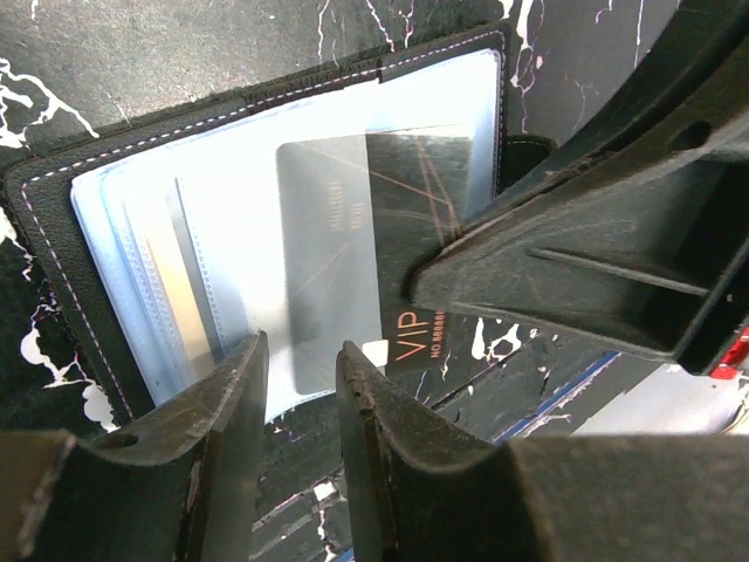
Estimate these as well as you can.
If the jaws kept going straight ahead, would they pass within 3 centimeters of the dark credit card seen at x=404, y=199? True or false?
False

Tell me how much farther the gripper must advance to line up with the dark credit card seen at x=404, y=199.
Roughly 3.4 centimeters

